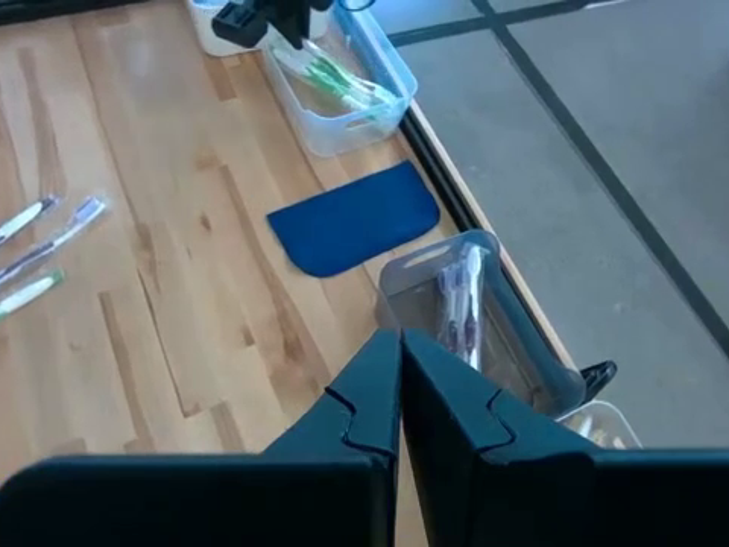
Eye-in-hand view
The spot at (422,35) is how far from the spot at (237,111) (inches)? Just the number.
61.0
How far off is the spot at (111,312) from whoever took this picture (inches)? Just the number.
19.8
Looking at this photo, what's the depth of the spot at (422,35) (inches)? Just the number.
76.3
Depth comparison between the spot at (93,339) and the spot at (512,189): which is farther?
spot at (512,189)
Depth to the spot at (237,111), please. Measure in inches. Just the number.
24.7
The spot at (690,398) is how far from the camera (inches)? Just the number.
57.9
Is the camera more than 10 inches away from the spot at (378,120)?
yes
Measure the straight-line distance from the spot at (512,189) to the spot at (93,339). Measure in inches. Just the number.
58.0
